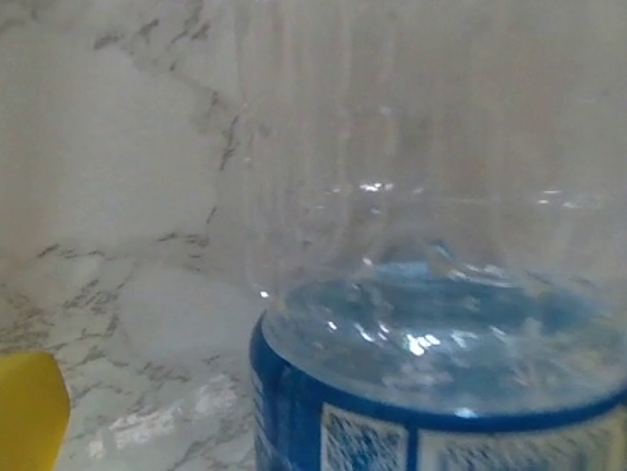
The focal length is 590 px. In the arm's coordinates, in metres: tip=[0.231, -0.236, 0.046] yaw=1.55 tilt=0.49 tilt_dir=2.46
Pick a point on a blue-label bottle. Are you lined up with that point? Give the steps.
Blue-label bottle: at (441, 237)
Spot straight below the gripper: (320, 329)
Offset right in the picture ≈ 0.029 m
Offset up in the picture ≈ 0.017 m
Picture right, in the arm's axes = (cos(yaw), sin(yaw)) = (cos(1.55), sin(1.55)) = (0.021, 1.000)
Picture up, in the arm's axes = (-sin(yaw), cos(yaw)) = (-1.000, 0.021)
Move = offset right × picture right + offset up × picture up = 0.029 × (0.021, 1.000) + 0.017 × (-1.000, 0.021) = (-0.016, 0.029) m
Goal = tip + move = (0.231, -0.236) + (-0.016, 0.029) = (0.215, -0.207) m
Distance to move = √((-0.016)² + 0.029²) = 0.033 m
Lined up (within 0.02 m)? 0.033 ≥ 0.02, so no
